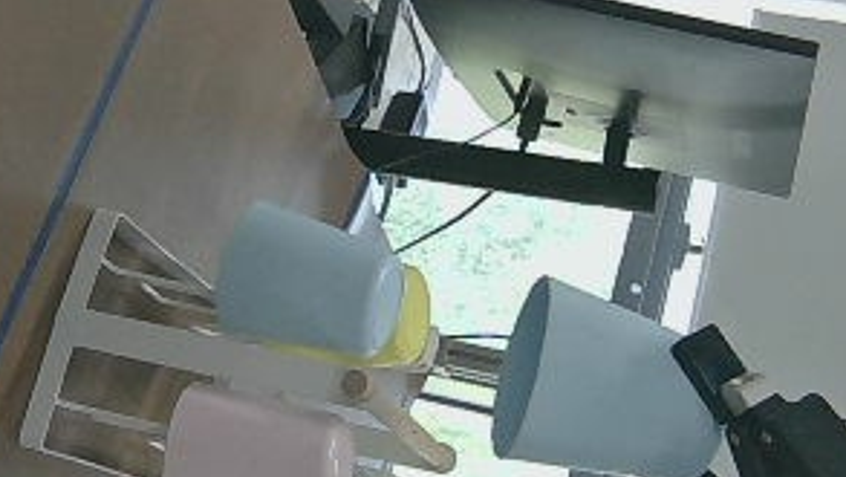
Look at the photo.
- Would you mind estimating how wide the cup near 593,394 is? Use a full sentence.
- The cup near 593,394 is roughly 86 millimeters across.
